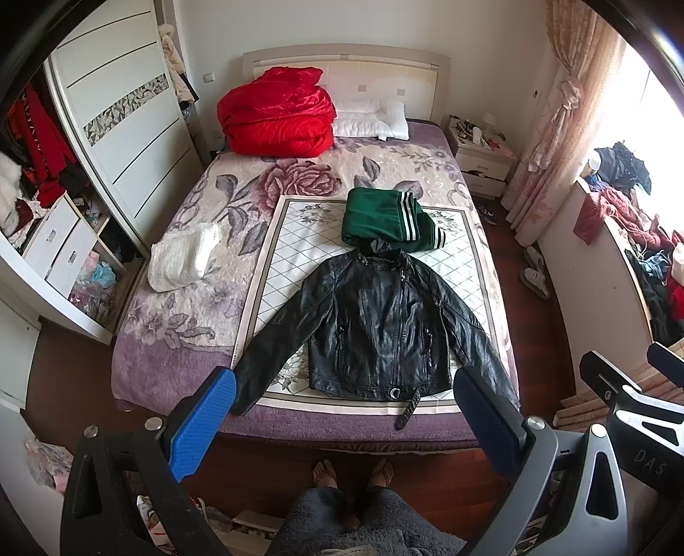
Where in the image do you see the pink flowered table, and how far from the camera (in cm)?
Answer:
Not in frame.
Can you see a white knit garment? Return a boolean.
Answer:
True
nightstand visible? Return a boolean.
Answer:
True
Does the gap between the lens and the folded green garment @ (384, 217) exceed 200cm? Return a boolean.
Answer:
False
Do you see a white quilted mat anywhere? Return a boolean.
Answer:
True
